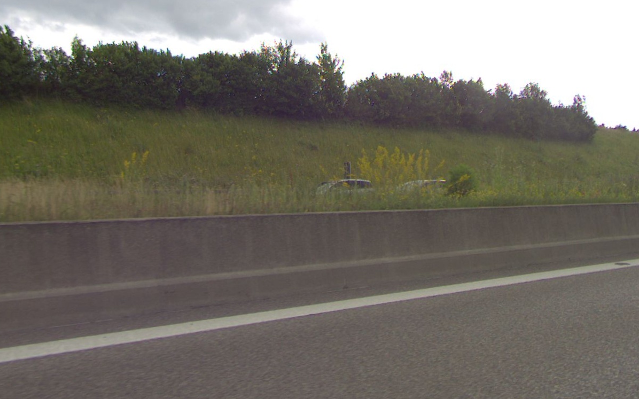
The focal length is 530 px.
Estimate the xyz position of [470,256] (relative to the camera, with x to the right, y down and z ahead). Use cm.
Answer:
(221, 80, 821)

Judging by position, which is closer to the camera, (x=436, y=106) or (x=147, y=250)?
(x=147, y=250)

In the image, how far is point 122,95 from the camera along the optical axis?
128 ft

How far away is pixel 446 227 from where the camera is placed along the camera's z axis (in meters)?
8.07

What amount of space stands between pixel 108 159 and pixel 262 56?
20.5 meters

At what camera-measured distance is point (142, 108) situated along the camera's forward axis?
39977 mm

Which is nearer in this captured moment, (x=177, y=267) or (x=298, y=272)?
(x=177, y=267)

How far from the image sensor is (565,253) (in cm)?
979

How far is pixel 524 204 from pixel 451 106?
2285 inches

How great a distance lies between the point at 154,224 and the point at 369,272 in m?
2.95

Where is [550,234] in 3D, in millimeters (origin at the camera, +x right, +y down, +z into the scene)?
(3927, 555, 9630)

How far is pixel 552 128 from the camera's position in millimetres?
72947

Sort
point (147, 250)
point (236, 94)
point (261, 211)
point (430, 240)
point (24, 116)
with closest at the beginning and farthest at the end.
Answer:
point (147, 250) → point (261, 211) → point (430, 240) → point (24, 116) → point (236, 94)

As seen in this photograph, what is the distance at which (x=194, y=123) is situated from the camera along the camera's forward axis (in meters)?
40.3

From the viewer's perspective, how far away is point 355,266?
272 inches

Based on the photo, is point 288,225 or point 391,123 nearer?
point 288,225

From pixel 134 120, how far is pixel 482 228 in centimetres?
3407

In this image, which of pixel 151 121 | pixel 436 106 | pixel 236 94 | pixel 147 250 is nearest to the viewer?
pixel 147 250

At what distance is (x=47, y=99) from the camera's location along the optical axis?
3619cm

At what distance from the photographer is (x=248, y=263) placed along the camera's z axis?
6.01m

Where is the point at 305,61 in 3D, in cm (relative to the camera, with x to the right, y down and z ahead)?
(-135, -1250, 4882)

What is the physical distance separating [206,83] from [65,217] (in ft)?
129

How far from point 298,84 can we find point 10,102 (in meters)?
24.0
